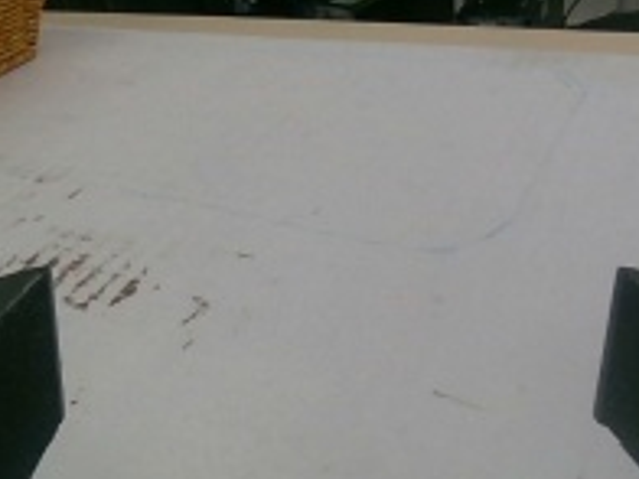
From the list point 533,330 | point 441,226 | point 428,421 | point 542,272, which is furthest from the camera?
point 441,226

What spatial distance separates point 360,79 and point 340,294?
19.4 cm

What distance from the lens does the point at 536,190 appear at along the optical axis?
293 millimetres

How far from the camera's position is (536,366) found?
0.214 m

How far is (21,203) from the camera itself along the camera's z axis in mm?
339

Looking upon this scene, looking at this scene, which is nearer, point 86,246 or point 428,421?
point 428,421

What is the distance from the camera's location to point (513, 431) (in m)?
0.195

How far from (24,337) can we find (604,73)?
1.175ft

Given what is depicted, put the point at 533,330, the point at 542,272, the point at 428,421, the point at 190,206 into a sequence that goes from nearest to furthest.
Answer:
the point at 428,421 → the point at 533,330 → the point at 542,272 → the point at 190,206

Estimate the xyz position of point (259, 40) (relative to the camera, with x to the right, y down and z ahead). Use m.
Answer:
(-0.043, -0.138, 0.496)

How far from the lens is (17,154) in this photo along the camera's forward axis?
1.269 ft

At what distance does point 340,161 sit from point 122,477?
0.184 meters

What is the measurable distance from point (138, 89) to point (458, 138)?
21.4 cm

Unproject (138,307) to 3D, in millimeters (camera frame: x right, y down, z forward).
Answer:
(-67, 26, 258)

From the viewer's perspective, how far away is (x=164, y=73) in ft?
1.530

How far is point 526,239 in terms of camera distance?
26.6cm

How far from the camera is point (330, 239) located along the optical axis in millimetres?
280

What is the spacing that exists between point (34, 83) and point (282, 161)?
0.244 m

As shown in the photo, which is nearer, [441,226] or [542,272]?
[542,272]

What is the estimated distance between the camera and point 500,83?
1.255 ft

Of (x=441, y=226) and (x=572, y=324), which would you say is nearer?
(x=572, y=324)

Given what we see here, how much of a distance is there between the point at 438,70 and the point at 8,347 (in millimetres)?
361

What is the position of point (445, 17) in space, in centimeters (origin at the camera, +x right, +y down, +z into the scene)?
(31.6, -56.5, 186.4)
